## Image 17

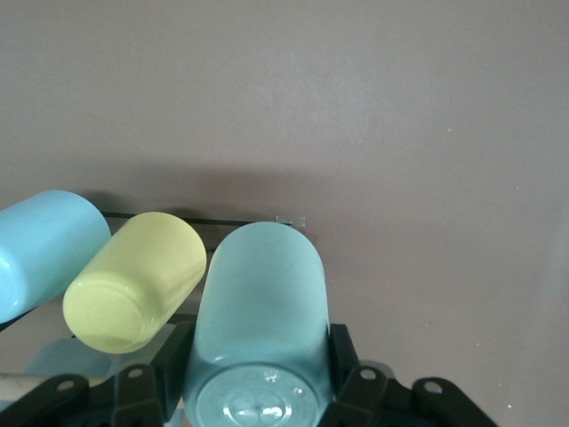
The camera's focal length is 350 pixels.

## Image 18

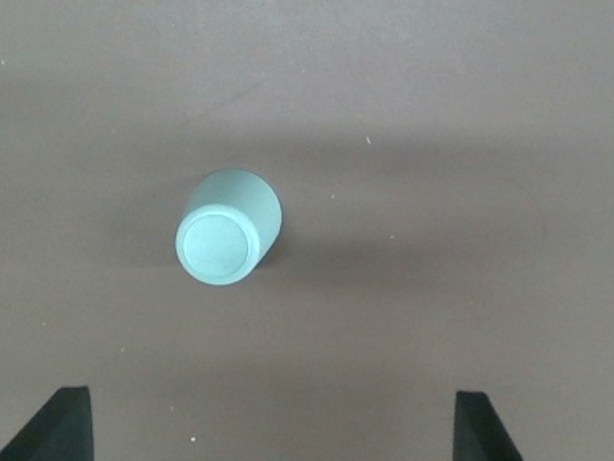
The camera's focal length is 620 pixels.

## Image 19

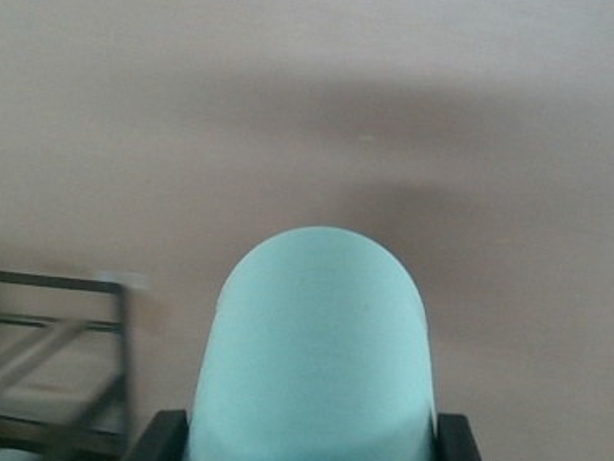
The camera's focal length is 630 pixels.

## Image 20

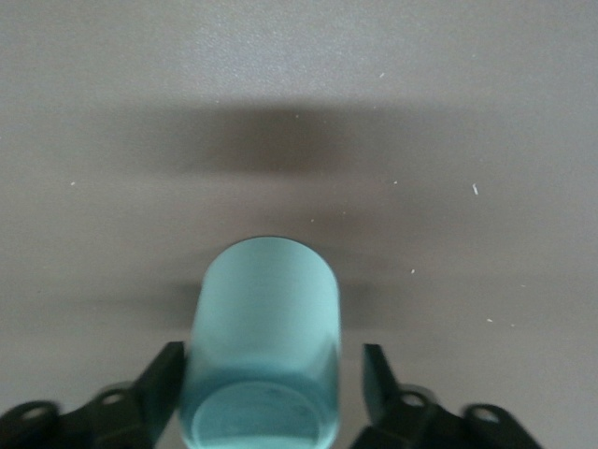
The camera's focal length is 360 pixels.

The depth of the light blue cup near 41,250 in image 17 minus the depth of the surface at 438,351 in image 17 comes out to -18 centimeters.
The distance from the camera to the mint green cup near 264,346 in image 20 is 12 centimeters.
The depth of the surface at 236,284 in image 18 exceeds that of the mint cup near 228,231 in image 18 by 10 centimeters.
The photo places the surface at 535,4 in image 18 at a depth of 44 centimeters.
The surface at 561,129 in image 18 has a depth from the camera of 46 centimeters.
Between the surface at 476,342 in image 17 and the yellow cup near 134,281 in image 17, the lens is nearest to the yellow cup near 134,281 in image 17.
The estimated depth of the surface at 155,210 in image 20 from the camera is 18 centimeters.
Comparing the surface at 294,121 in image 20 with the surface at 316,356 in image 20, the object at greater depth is the surface at 294,121 in image 20.
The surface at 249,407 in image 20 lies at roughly 12 centimeters from the camera.
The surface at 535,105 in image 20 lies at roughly 16 centimeters from the camera.
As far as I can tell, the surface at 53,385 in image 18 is 54 centimeters from the camera.
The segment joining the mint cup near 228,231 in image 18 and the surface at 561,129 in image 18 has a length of 27 centimeters.
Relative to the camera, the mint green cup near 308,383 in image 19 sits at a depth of 14 centimeters.
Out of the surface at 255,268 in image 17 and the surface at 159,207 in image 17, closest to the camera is the surface at 255,268 in image 17.
